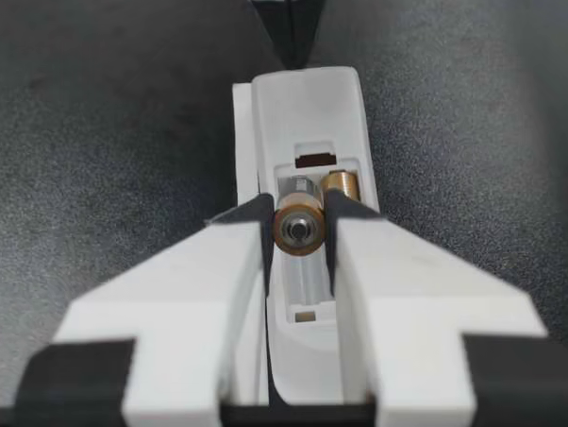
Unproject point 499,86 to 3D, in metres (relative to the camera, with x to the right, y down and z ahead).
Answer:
(0.098, -0.058, 0.273)

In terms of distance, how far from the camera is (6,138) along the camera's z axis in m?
0.272

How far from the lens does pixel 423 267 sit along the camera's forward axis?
7.8 cm

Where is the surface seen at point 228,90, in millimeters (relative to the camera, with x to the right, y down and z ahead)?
(-26, -57, 279)

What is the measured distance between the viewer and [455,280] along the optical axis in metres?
0.073

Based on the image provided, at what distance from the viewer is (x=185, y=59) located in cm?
28.8

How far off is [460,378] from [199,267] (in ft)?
0.126

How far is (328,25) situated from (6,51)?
0.159 metres

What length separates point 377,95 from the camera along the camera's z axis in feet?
0.898

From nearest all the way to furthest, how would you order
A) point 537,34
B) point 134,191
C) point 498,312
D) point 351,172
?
point 498,312 < point 351,172 < point 134,191 < point 537,34

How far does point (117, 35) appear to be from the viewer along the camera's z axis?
29.8cm

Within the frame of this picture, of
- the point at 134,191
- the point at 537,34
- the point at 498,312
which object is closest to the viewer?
the point at 498,312

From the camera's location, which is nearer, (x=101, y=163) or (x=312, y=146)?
(x=312, y=146)

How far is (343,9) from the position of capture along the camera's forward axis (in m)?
0.299

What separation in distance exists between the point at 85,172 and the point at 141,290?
0.203 meters

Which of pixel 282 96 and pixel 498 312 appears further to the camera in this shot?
pixel 282 96

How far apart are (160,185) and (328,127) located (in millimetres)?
76

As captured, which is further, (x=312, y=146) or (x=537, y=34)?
(x=537, y=34)

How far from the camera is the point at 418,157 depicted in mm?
258

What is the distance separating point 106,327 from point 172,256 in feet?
0.075

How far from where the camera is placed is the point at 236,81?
0.281m

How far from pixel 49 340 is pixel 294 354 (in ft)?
0.316

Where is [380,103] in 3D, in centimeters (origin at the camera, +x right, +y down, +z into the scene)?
(4.4, -5.0, 27.2)
